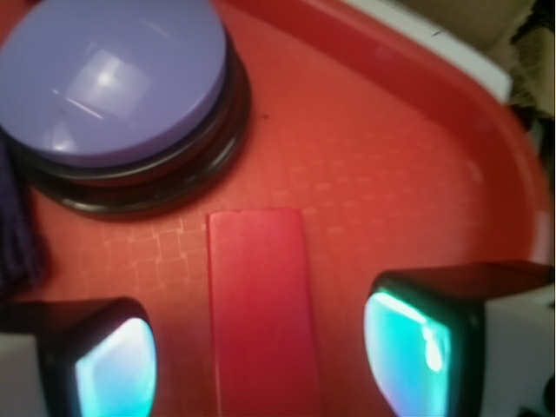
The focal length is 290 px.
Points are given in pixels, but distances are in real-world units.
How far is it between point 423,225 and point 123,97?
111 millimetres

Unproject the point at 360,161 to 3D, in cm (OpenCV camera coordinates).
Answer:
(3.9, -2.1, 11.4)

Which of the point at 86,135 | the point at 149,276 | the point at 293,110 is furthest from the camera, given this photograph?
the point at 293,110

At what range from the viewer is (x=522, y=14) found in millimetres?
124

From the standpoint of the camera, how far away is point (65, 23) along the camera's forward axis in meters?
0.081

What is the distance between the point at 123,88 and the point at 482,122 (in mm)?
133

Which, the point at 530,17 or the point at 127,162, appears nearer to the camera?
the point at 127,162

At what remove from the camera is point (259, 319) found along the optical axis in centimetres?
8.2

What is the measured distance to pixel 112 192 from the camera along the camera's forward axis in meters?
0.087

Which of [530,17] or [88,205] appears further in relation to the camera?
[530,17]

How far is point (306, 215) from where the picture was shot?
0.106 meters

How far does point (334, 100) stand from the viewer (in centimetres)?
12.2

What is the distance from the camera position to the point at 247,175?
10.9 centimetres

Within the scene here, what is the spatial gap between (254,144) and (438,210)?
0.253 ft

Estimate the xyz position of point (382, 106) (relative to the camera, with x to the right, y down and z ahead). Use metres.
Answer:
(0.052, -0.046, 0.123)

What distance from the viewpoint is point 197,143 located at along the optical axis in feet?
0.284

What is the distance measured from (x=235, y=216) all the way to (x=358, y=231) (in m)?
0.047

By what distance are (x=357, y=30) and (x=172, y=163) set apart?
9.7 centimetres

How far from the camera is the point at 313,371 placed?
3.10 inches

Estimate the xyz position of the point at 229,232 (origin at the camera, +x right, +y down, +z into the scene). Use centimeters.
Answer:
(-1.1, 0.6, 8.8)

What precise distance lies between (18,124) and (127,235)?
0.046m

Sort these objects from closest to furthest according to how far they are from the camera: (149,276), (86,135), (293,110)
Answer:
(86,135) → (149,276) → (293,110)
